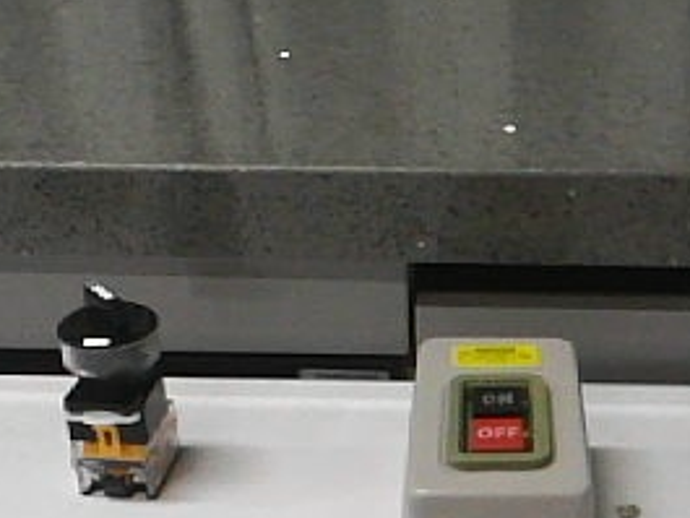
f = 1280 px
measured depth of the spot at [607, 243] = 491 millimeters
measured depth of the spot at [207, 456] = 489 millimeters
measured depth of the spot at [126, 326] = 446 millimeters
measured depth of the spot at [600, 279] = 520 millimeters
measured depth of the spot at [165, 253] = 518 millimeters
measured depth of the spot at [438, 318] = 533 millimeters
